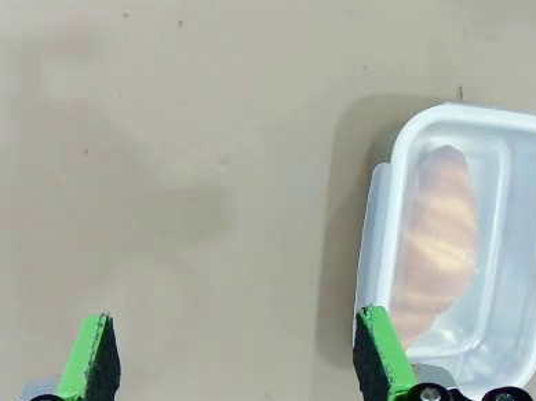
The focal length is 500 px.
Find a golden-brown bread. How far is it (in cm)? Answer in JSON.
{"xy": [434, 274], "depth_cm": 28.1}
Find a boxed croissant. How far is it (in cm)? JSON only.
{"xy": [467, 210], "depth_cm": 29.2}
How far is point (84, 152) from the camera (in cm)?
28.6
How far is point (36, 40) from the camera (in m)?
0.271
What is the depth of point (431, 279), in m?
0.282
